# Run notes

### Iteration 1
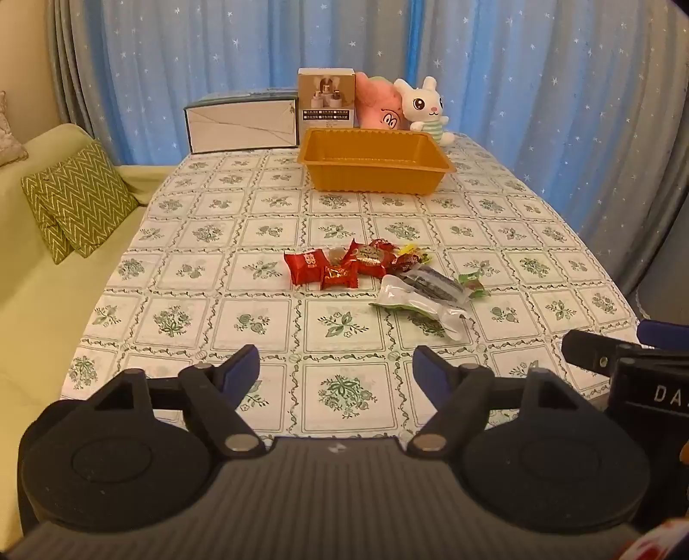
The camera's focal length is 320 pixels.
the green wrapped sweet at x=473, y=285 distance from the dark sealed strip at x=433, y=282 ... 59 mm
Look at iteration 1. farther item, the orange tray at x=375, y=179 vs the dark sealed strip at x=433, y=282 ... The orange tray
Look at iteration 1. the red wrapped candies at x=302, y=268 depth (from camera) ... 382 mm

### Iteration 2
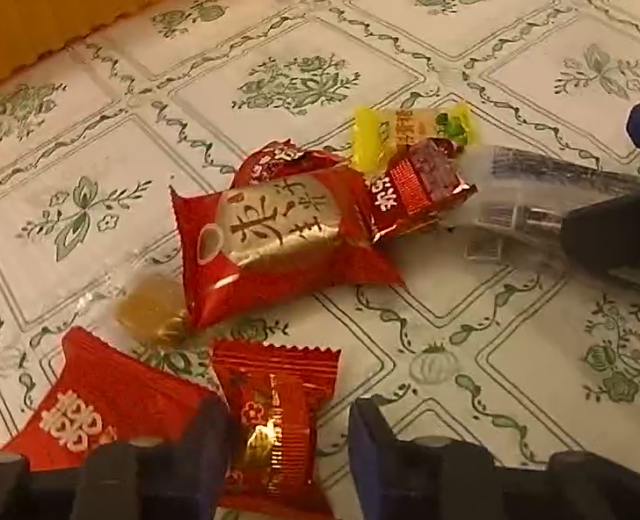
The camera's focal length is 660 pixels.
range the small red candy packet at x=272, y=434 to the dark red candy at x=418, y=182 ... 90 mm
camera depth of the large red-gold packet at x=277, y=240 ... 184 mm

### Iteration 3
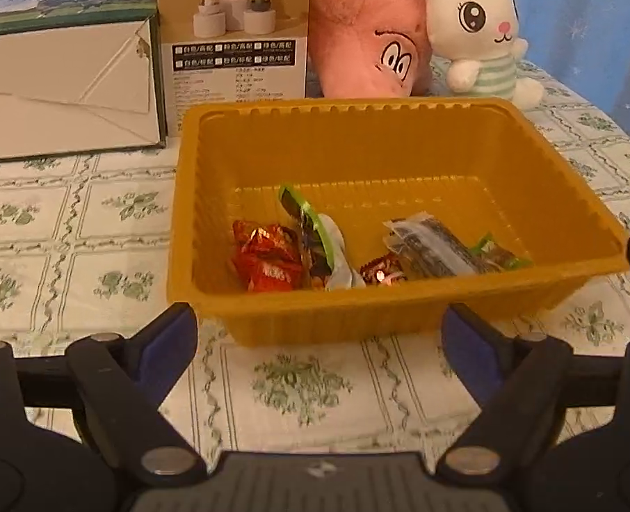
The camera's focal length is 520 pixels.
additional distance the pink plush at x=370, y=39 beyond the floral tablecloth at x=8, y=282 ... 140 mm
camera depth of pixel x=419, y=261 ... 333 mm
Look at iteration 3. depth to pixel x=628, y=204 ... 424 mm

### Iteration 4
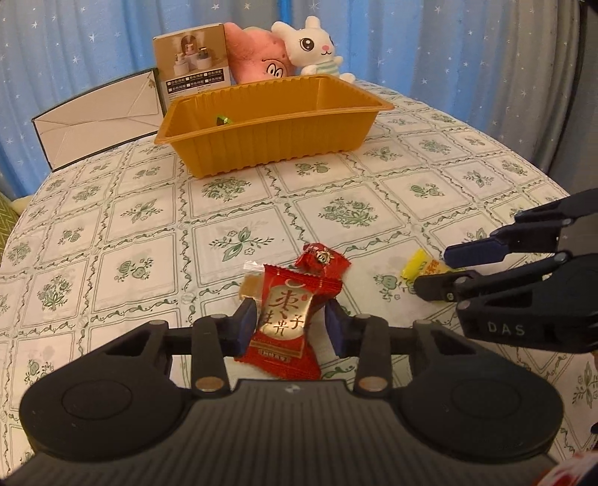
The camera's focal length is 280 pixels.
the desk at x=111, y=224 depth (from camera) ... 268 mm
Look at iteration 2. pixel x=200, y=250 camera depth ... 187 mm
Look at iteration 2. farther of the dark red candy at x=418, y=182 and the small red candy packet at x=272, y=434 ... The dark red candy
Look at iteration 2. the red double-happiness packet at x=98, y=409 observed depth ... 157 mm
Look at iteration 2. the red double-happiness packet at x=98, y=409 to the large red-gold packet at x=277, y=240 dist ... 68 mm
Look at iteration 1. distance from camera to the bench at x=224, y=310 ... 363 mm
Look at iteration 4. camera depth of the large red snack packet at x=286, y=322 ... 140 mm
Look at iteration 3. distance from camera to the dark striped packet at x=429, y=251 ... 335 mm
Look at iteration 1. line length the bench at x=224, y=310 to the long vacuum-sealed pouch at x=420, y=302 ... 226 mm
